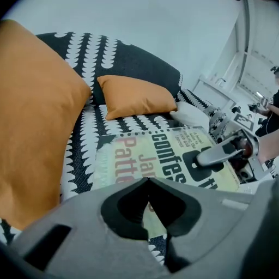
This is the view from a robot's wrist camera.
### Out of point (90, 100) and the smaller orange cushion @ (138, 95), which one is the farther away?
Point (90, 100)

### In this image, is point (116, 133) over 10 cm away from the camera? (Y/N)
Y

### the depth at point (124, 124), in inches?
10.3 in

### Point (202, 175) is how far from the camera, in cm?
9.2 cm

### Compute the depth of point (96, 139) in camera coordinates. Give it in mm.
193 mm

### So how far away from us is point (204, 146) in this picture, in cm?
12.5 cm

